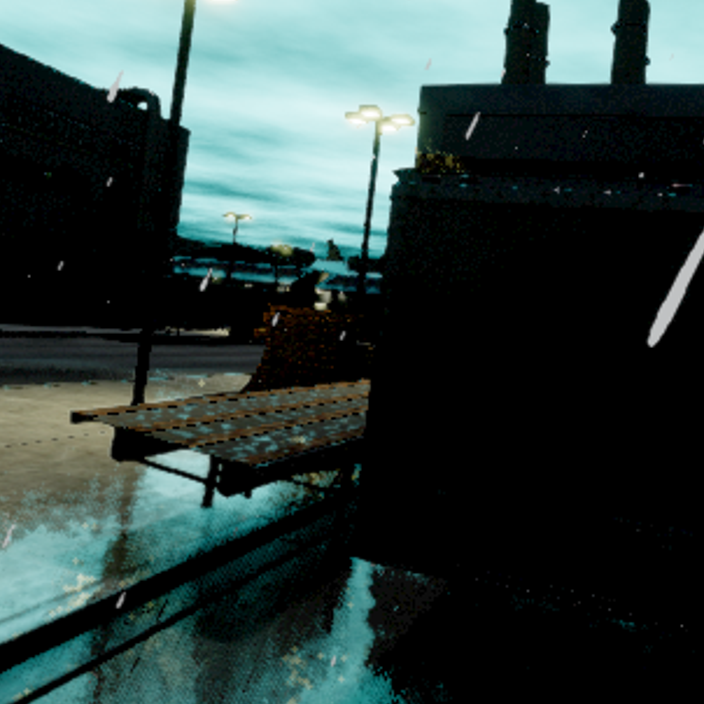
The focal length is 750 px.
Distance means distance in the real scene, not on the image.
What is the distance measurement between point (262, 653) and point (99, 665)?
1.30 metres

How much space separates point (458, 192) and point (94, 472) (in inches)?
323

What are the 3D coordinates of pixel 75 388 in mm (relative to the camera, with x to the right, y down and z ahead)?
(-7057, 786, 20117)

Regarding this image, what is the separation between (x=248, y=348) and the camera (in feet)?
161

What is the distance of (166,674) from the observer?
632 centimetres

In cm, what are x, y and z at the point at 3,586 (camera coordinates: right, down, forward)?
(-302, 200, 708)

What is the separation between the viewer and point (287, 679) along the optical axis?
21.0 feet

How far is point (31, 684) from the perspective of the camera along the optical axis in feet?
19.3

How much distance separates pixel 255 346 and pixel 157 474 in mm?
40890

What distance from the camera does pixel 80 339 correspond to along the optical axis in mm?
41454

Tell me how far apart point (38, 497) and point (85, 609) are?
360 centimetres

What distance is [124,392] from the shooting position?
2018 cm

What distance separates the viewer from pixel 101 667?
20.8 feet

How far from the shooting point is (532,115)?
23800 mm

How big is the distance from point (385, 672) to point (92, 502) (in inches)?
193

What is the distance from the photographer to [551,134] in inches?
933

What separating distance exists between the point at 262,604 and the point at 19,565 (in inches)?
91.4

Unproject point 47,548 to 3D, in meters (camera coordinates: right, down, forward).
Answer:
(-3.05, 1.93, 8.12)
